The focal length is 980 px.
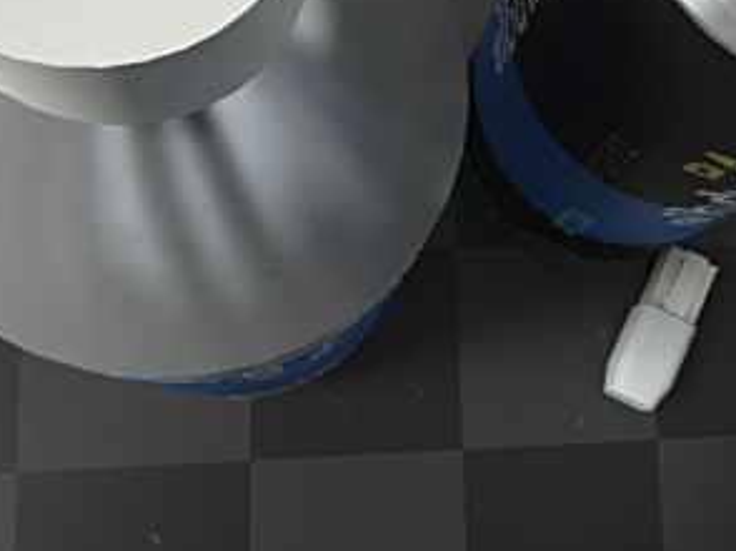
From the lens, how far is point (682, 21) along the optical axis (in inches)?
4.20

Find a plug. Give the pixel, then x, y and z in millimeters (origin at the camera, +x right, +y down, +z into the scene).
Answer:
(659,329), at (64, 12, 206)

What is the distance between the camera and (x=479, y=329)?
0.711 ft

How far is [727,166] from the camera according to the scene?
13.3cm

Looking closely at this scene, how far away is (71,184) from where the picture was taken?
0.295 ft

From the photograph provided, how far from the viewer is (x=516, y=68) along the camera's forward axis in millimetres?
162

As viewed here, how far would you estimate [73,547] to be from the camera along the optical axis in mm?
207
